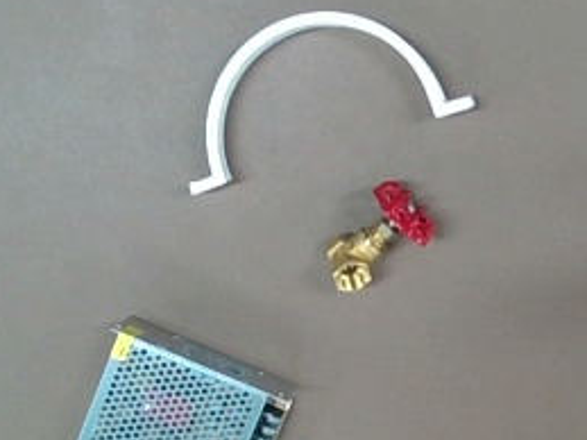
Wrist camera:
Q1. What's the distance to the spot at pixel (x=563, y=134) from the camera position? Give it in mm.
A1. 588mm.

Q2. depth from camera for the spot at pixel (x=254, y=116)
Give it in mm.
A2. 620mm.

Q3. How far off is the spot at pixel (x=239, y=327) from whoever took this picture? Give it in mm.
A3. 640mm.

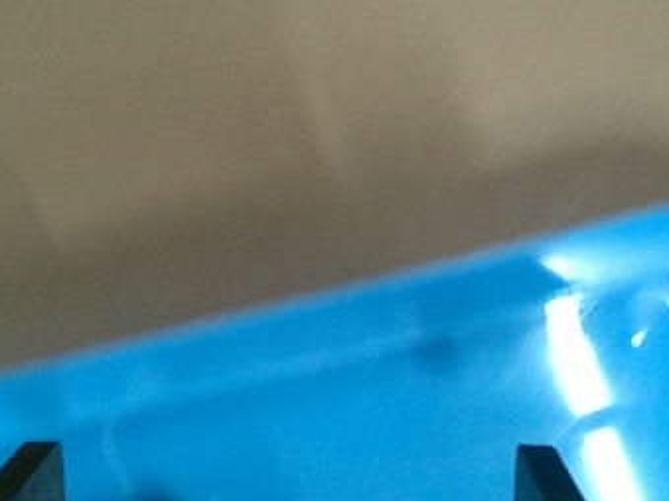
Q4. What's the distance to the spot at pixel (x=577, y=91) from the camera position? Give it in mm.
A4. 175mm.

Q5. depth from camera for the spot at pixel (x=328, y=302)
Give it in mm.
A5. 154mm.

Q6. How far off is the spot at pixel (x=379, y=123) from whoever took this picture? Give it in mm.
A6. 178mm.

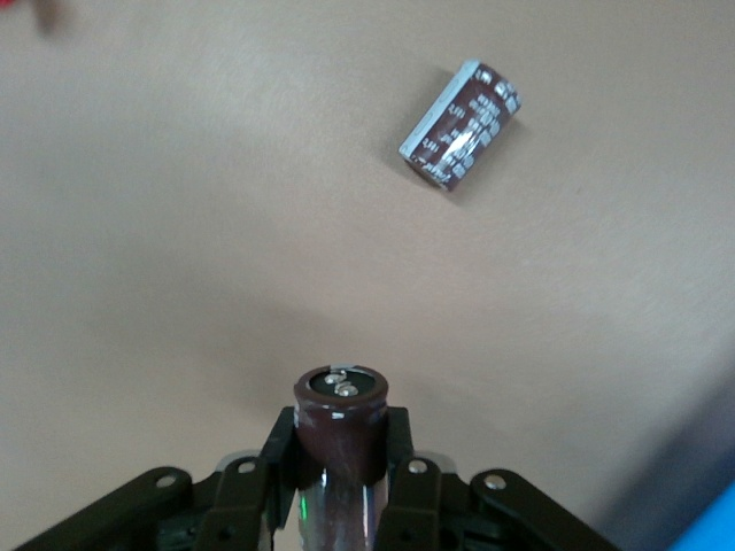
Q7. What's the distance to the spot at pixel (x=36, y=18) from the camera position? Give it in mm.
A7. 213mm.

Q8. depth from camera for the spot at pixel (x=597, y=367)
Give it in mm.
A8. 209mm.

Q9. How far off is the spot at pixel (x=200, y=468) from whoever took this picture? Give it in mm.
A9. 235mm.

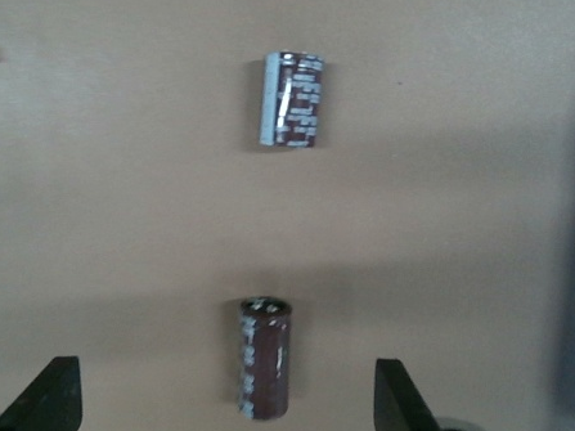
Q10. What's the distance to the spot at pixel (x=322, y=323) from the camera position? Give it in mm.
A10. 299mm.

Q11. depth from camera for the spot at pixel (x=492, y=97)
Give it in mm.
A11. 280mm.

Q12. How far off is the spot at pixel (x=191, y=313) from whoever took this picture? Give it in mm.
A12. 292mm.

